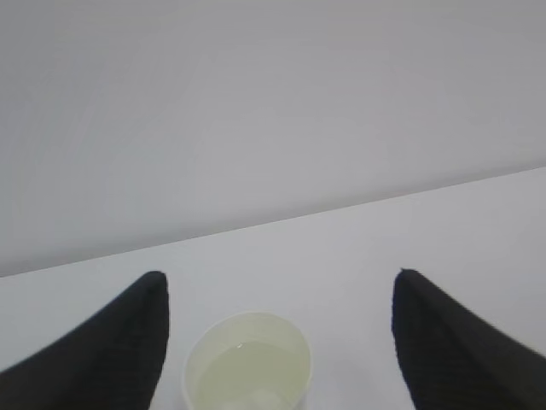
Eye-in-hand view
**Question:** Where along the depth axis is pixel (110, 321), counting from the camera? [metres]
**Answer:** 0.090 metres

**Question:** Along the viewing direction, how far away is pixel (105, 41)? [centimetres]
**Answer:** 36.7 centimetres

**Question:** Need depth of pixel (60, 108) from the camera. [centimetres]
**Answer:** 39.0 centimetres

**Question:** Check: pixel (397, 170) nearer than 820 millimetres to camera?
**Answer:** Yes

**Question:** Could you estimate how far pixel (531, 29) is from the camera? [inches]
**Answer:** 18.3 inches

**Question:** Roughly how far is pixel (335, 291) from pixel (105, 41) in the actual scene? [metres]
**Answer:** 0.302 metres

